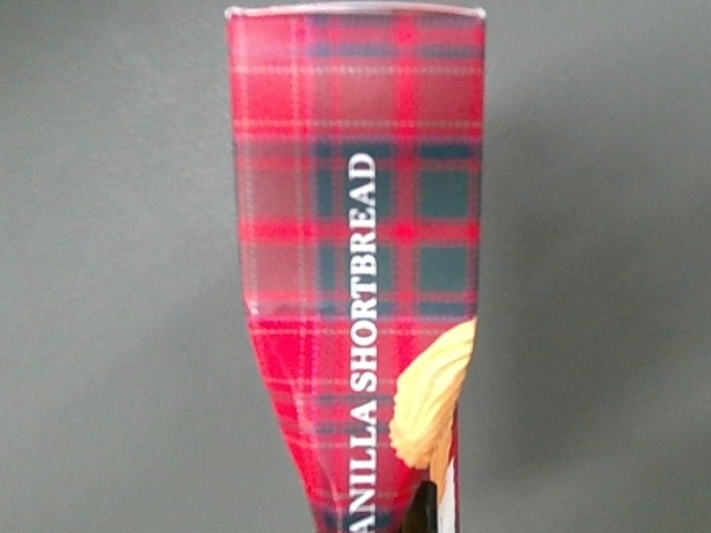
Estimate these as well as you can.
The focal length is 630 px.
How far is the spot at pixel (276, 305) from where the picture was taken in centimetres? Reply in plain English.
Depth: 11.2 cm.
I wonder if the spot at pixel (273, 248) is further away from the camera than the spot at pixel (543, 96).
no
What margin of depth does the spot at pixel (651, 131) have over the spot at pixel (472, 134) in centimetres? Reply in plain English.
22.4 cm more distance.
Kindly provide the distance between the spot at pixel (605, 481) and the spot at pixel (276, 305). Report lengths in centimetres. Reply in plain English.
It comes to 33.4 cm.
